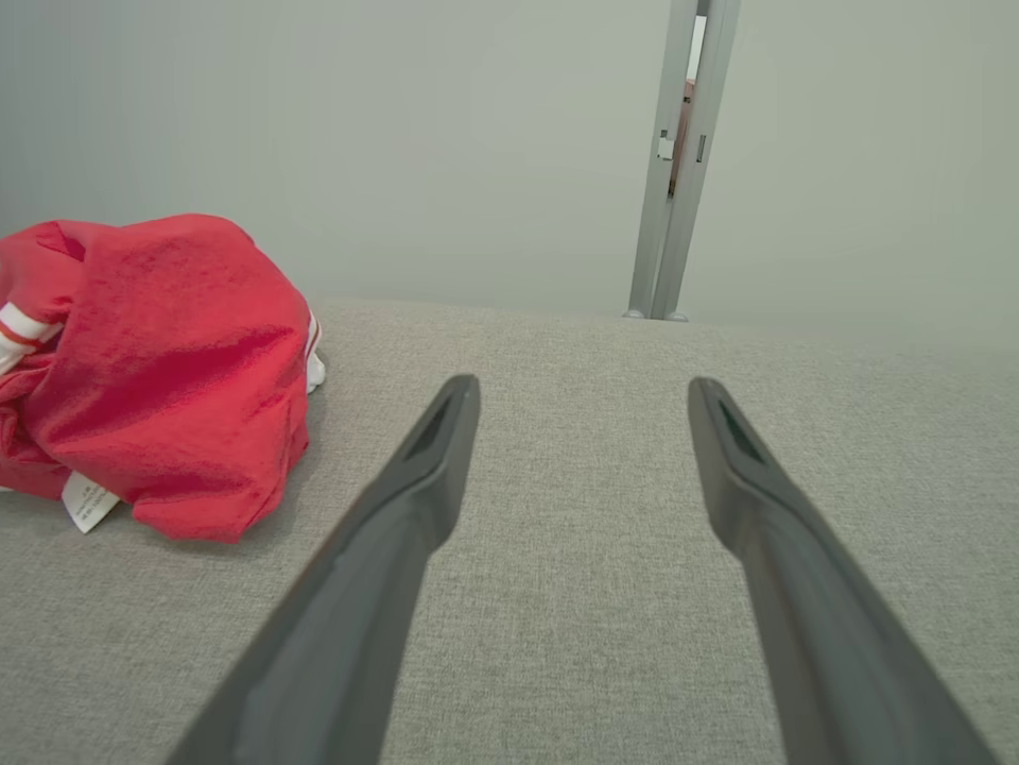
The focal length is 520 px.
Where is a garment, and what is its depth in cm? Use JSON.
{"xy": [149, 361], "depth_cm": 22.6}
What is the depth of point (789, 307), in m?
0.810
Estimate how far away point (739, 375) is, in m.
0.392
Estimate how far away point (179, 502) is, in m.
0.224
